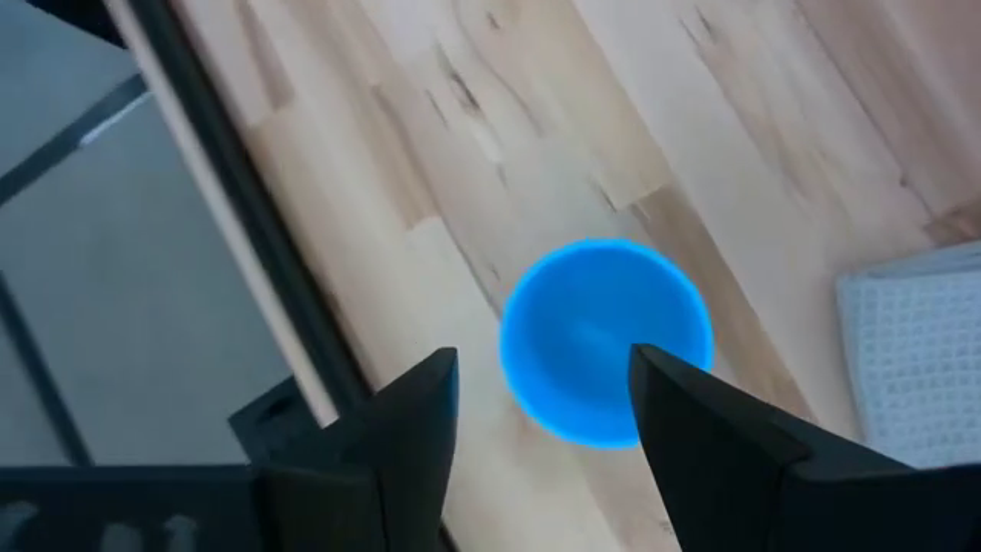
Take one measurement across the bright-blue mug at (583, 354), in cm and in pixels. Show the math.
Real size ≈ 8.6 cm
Edge pixels: (527, 413), (672, 264)
Size in the image = √((672 − 527)² + (413 − 264)²) = 208 px
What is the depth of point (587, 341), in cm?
29.3
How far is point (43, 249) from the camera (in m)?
1.454
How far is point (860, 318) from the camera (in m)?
0.245
